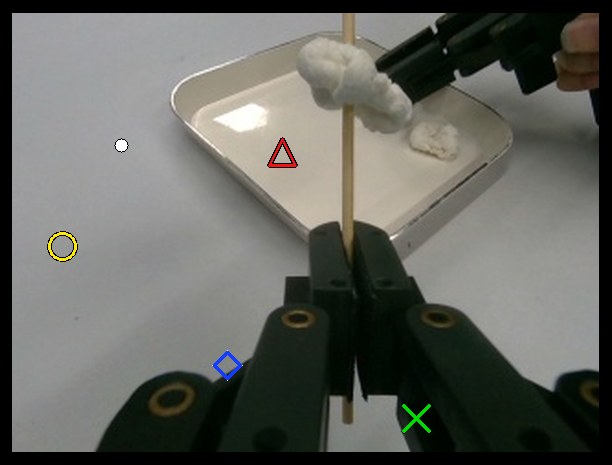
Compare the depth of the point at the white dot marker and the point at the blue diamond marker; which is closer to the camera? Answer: The point at the blue diamond marker.
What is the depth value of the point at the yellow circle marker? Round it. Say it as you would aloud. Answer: Seventeen centimetres.
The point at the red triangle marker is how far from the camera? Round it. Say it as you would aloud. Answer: Twenty-two centimetres.
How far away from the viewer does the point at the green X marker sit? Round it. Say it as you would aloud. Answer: Seven centimetres.
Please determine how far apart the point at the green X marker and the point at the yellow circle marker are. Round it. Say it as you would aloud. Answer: Sixteen centimetres.
